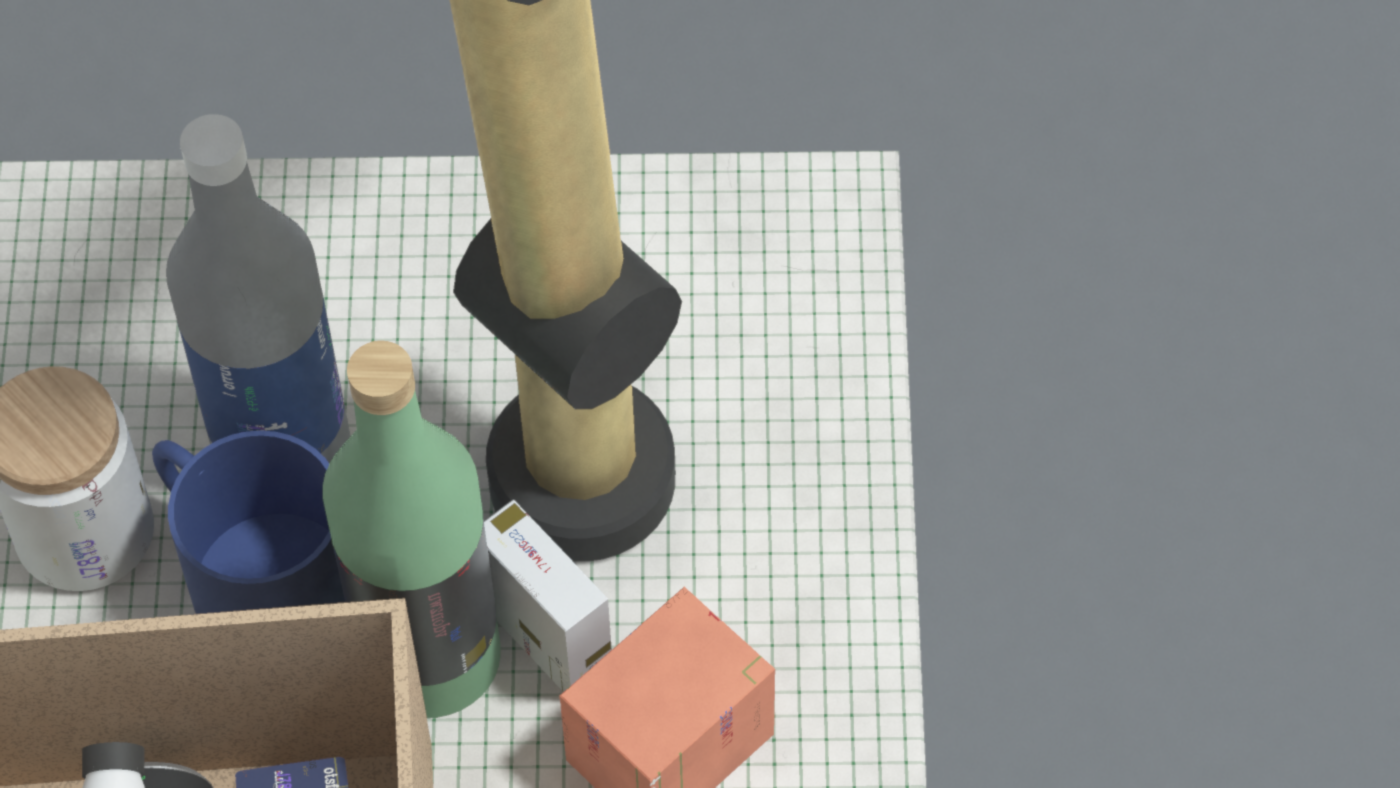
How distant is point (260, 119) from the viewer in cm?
315.4

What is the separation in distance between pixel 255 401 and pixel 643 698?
0.256 metres

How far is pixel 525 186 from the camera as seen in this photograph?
1610 mm

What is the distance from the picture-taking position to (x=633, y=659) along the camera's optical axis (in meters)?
1.782

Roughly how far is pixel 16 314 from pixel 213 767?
1.021ft

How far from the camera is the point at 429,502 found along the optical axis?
1682mm

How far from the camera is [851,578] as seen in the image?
74.63 inches

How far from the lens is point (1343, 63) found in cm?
317.3

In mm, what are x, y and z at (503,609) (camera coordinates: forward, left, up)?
(1859, 104, -114)

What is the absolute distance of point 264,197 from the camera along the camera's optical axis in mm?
2022

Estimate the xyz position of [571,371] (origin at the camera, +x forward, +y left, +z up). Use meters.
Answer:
(1.716, 0.063, 0.011)

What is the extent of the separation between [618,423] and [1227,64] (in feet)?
4.829

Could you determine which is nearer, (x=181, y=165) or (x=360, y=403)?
(x=360, y=403)

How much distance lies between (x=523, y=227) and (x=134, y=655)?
0.292 m

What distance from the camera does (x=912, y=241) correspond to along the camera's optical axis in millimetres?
3082

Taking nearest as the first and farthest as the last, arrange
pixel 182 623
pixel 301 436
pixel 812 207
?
pixel 182 623 → pixel 301 436 → pixel 812 207

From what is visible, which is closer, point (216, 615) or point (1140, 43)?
point (216, 615)

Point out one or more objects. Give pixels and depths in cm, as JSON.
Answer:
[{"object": "bottle", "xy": [414, 529], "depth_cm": 168.7}, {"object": "mug", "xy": [250, 522], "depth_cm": 191.2}]
